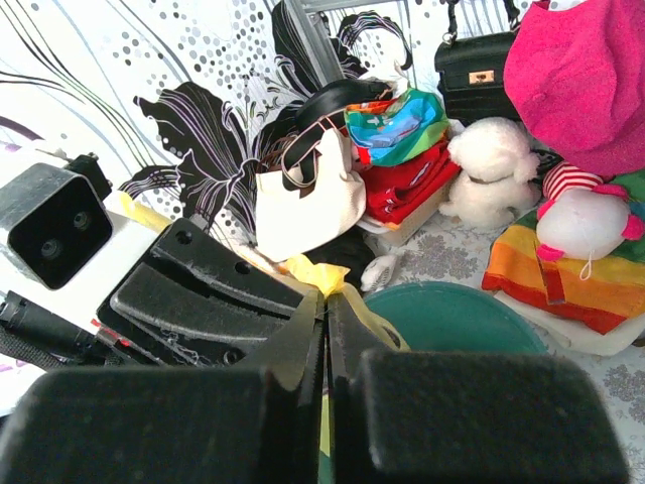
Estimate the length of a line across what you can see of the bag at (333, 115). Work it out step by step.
Actual span ≈ 25.1 cm
Edges: (283, 171), (365, 81)
Apparent span = √((365 - 283)² + (171 - 81)²) = 122 px
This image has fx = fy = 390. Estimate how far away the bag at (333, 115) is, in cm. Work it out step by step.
Depth = focal length · actual span / apparent span = 390 · 25.1 / 122 = 80.2 cm
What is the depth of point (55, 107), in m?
0.62
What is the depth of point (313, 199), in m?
0.83
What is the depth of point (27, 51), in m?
0.57
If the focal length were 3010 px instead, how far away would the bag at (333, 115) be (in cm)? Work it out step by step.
Depth = focal length · actual span / apparent span = 3010 · 25.1 / 122 = 619.3 cm
